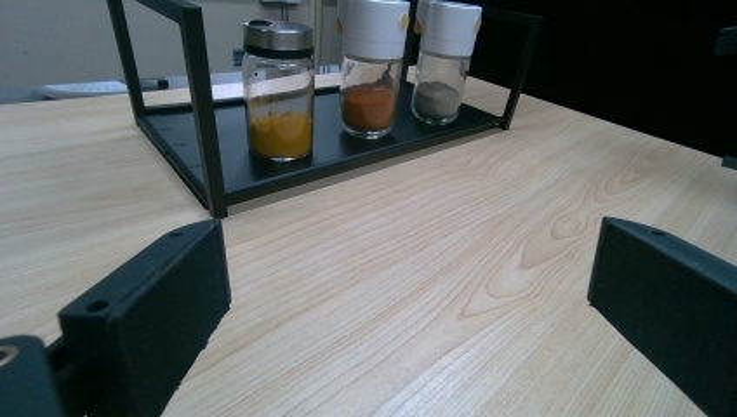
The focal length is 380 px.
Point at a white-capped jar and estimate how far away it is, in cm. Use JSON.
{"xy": [372, 19], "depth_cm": 38.3}
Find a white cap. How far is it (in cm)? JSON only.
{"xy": [449, 19], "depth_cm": 43.1}
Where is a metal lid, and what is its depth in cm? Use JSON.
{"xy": [277, 37], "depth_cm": 31.6}
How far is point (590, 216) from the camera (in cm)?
38.0
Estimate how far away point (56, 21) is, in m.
1.250
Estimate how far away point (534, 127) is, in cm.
60.6
